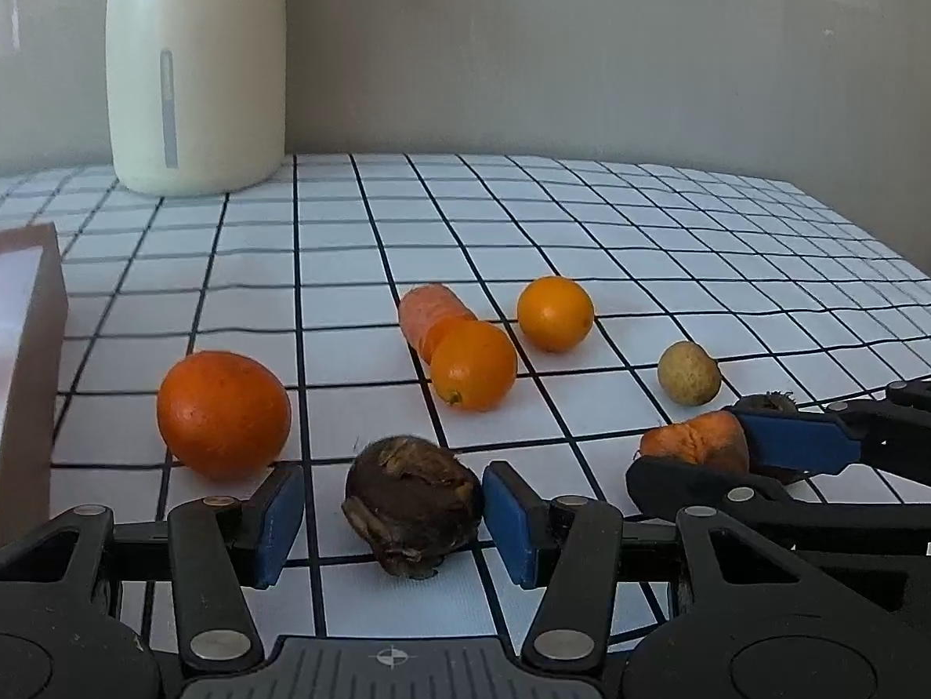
Query: If the camera image is displayed rotated a half-turn, which side, left or right, would the large orange at (226, 414) be on relative to the dark brown fruit at (413, 499)?
Result: right
Query: Keeping the large orange at (226, 414) visible while masking the dark brown fruit at (413, 499), from which side of the image should a card slide in: right or left?
Result: right
